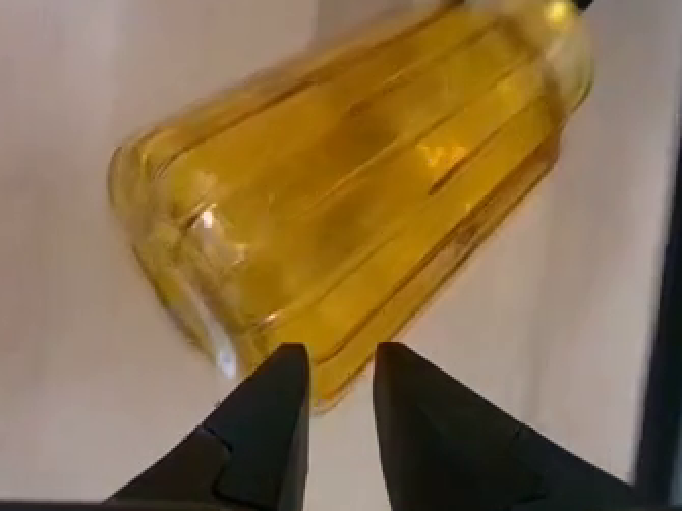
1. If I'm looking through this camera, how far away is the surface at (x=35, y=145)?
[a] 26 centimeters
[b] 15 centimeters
b
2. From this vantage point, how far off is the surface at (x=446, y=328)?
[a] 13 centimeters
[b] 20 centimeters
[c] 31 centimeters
b
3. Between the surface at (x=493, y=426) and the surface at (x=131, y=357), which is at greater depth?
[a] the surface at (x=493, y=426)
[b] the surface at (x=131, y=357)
b
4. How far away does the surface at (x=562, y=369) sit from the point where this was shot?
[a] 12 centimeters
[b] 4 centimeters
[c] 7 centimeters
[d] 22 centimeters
d
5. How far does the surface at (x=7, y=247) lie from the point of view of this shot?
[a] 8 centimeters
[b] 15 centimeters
b
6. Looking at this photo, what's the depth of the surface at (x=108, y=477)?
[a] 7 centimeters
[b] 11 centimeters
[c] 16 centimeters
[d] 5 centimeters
c
